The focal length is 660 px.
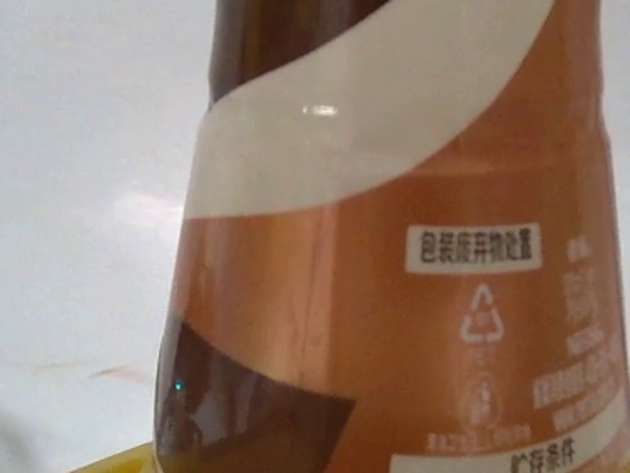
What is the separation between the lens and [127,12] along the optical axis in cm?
17.4

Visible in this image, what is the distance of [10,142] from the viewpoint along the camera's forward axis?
0.195 meters

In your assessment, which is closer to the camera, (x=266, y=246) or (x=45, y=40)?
(x=266, y=246)

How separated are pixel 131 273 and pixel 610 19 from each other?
145mm

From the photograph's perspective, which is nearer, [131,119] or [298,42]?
[298,42]

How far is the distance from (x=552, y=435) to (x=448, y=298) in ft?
0.050

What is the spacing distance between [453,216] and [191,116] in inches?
5.44

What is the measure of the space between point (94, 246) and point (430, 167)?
6.49 inches

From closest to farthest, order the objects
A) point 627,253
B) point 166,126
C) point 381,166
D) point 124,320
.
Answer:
point 381,166 < point 627,253 < point 166,126 < point 124,320

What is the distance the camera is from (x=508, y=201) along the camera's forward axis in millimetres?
51

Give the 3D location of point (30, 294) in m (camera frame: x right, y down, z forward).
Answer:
(-0.087, 0.018, 0.209)

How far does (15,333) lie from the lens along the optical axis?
0.215 meters

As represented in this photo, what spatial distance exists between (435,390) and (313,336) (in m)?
0.011

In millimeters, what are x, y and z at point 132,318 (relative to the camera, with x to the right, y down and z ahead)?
(-54, 25, 202)

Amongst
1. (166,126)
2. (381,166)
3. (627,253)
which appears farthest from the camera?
(166,126)

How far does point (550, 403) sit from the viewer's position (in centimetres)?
5.3

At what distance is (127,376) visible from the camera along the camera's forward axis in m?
0.209

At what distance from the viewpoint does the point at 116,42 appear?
0.178 m

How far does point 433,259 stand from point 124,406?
0.184 meters

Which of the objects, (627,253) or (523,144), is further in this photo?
(627,253)

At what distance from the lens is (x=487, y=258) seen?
0.167 feet

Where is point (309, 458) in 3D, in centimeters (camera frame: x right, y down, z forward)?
(0.0, 1.8, 5.3)

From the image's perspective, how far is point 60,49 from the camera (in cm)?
18.2
